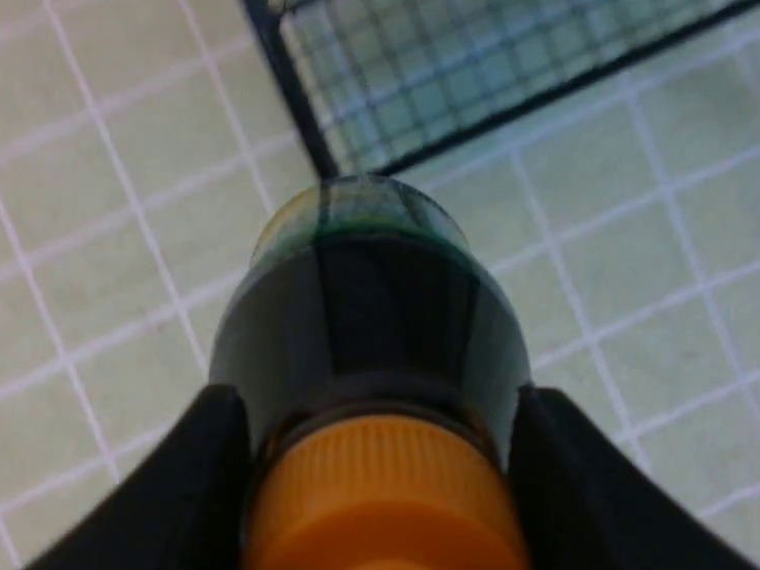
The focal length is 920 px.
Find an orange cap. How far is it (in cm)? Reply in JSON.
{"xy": [382, 509], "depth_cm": 8.5}
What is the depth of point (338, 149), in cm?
36.6
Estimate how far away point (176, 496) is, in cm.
8.7
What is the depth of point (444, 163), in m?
0.37
